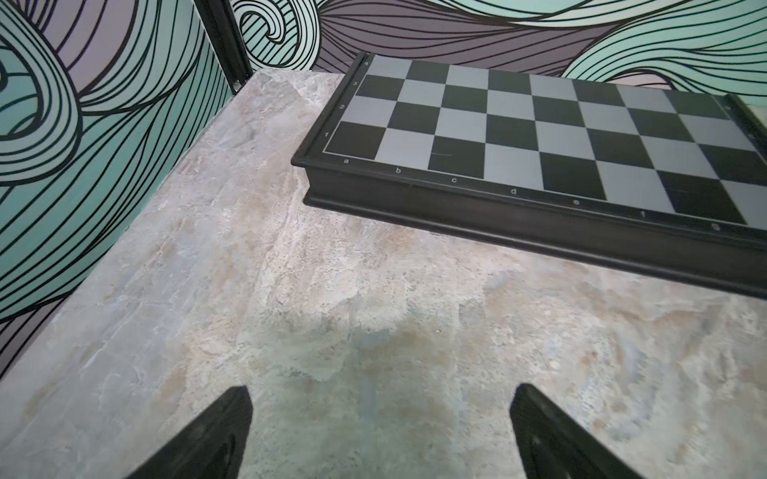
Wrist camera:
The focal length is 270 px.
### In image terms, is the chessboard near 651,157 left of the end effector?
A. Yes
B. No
B. No

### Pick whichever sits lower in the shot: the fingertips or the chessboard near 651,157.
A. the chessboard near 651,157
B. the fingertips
B. the fingertips

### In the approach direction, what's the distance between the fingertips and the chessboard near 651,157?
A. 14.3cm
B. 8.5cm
A. 14.3cm

